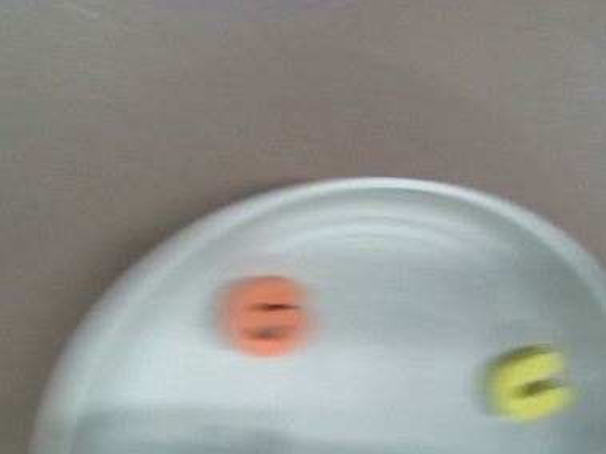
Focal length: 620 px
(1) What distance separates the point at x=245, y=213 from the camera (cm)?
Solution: 17.6 centimeters from the camera.
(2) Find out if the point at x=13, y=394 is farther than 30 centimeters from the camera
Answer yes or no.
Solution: no
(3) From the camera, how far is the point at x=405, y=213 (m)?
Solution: That's 0.189 meters.
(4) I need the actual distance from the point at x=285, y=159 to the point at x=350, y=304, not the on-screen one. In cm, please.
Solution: About 5.1 centimeters.
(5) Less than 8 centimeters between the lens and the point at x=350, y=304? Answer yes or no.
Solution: no
